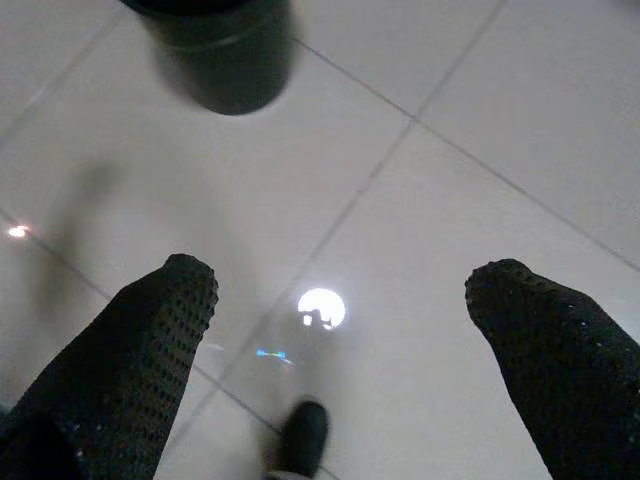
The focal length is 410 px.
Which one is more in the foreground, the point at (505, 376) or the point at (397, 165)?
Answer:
point at (505, 376)
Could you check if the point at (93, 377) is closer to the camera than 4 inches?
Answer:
yep
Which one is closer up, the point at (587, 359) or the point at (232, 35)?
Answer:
point at (587, 359)
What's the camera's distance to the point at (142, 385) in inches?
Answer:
2.6
